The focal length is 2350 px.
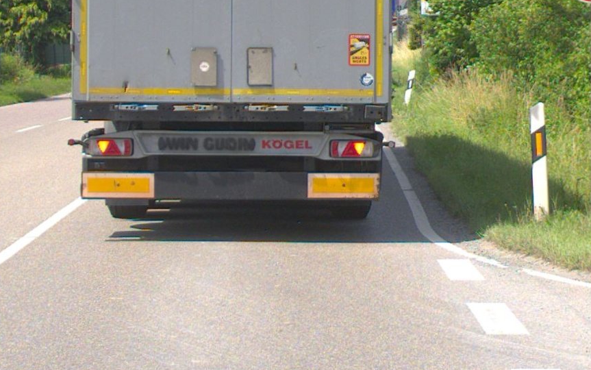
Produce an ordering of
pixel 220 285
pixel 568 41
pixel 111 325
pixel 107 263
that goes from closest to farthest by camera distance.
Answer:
pixel 111 325
pixel 220 285
pixel 107 263
pixel 568 41

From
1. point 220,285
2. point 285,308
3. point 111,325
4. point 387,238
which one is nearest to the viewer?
point 111,325

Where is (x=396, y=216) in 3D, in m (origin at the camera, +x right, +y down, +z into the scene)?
(0.93, 0.29, 21.55)

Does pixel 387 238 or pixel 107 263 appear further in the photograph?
pixel 387 238

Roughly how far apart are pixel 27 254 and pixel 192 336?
189 inches

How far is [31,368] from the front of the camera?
11.5 meters

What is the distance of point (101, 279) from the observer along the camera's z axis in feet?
51.8

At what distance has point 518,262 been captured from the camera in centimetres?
1713

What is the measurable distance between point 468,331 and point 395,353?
1.20 metres

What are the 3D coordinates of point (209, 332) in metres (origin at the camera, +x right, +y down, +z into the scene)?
(-0.47, 0.80, 12.86)

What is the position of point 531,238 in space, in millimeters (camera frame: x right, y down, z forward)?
(1789, 403, 17824)

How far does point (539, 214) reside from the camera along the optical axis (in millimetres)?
18948

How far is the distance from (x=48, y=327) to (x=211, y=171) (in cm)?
623

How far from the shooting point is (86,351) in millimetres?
12132

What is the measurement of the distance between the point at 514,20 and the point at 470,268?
106ft

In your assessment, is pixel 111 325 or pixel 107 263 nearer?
pixel 111 325

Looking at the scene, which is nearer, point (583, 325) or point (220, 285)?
point (583, 325)

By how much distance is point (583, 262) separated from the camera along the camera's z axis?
1657cm

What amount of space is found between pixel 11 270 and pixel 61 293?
146 centimetres

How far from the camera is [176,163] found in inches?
734

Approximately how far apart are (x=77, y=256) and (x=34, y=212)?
4.50 metres

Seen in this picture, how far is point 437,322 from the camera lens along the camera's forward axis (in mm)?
13421

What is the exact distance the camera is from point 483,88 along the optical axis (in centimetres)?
5252
